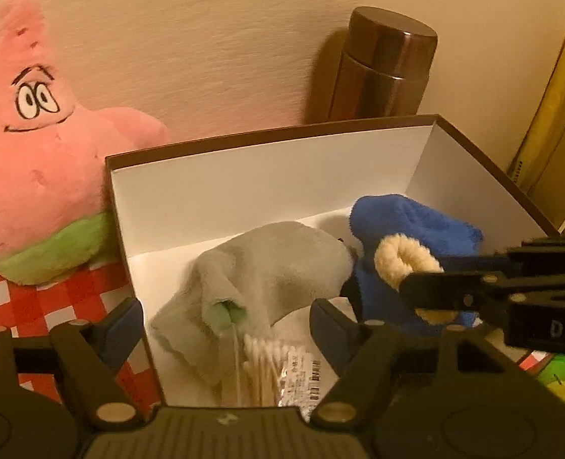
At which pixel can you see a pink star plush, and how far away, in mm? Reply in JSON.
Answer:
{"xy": [35, 177], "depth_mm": 216}

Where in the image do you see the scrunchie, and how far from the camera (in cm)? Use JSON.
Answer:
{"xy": [408, 255], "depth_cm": 19.5}

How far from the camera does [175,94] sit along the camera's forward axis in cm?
38.5

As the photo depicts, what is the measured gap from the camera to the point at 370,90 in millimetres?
411

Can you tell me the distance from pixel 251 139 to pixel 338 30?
10.63 inches

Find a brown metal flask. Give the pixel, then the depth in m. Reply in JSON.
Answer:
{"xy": [383, 66], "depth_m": 0.387}

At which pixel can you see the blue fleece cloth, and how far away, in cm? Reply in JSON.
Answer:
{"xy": [413, 222], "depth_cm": 31.4}

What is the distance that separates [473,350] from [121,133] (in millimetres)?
296

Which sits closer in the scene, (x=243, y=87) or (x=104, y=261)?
(x=104, y=261)

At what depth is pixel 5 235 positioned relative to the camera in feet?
0.72

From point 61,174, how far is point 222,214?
0.487 feet

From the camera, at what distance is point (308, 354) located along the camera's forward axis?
0.24 meters

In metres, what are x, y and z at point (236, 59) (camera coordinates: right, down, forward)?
(-0.049, -0.195, 0.398)

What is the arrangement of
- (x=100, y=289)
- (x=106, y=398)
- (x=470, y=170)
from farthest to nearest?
(x=470, y=170), (x=100, y=289), (x=106, y=398)

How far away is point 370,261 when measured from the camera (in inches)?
12.95

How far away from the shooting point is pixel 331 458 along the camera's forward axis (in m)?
0.05

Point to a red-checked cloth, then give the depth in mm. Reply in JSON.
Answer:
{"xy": [35, 313], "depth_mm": 269}

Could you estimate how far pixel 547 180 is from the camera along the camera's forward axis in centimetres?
136.0

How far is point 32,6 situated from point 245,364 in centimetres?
32.3

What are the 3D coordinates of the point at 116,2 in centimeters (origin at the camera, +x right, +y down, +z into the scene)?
(-14.6, -21.0, 27.6)

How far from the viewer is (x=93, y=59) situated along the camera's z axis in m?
0.30

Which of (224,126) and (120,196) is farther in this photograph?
(224,126)

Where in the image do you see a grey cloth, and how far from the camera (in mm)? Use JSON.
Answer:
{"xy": [272, 268], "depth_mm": 309}
